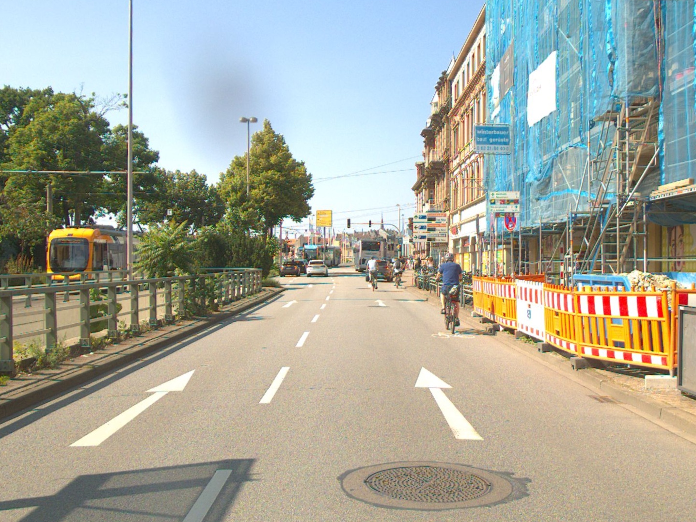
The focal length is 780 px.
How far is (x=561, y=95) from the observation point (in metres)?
23.3

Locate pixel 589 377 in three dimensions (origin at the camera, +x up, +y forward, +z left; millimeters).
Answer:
(-1553, 10852, -3374)

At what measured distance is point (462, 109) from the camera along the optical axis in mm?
57445

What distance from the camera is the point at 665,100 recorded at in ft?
50.7

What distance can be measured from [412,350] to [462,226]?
147 ft

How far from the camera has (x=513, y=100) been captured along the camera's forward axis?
30174 millimetres

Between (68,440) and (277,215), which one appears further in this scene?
(277,215)

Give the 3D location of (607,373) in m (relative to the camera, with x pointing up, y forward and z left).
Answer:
(-1.47, 10.53, -3.53)

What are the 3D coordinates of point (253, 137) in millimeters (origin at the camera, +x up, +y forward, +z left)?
(10905, 72936, 8765)

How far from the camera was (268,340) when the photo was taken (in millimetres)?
16114

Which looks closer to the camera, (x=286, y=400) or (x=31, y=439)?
(x=31, y=439)

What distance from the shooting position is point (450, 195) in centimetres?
6372

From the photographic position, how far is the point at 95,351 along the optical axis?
536 inches

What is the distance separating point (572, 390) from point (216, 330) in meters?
10.9

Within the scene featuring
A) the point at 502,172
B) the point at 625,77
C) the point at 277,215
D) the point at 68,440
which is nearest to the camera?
the point at 68,440

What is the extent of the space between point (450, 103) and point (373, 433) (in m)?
59.7

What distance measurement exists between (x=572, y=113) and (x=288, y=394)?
1553cm

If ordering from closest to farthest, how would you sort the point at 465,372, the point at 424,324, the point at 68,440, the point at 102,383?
the point at 68,440, the point at 102,383, the point at 465,372, the point at 424,324

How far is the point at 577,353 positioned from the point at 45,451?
771cm

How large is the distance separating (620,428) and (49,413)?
595cm

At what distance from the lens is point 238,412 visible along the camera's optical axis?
8318mm

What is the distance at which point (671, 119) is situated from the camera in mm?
15219

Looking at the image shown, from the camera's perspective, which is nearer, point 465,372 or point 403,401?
point 403,401
